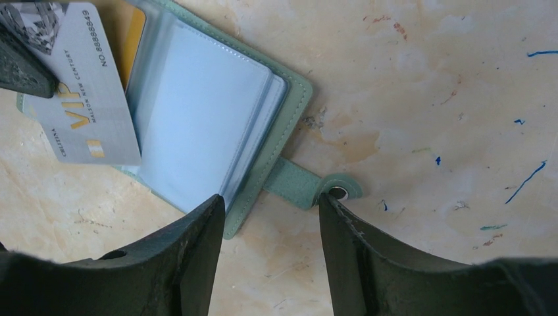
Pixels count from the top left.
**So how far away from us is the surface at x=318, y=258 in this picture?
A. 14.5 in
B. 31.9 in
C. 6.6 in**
C

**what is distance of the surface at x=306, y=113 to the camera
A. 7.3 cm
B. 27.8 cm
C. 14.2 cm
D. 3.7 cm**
C

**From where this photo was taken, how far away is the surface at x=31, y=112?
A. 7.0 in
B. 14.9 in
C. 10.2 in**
A

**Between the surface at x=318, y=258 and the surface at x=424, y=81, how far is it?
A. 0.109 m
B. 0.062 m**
A

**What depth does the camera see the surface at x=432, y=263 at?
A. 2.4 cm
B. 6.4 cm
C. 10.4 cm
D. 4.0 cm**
B

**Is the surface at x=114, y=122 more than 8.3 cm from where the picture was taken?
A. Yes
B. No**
A

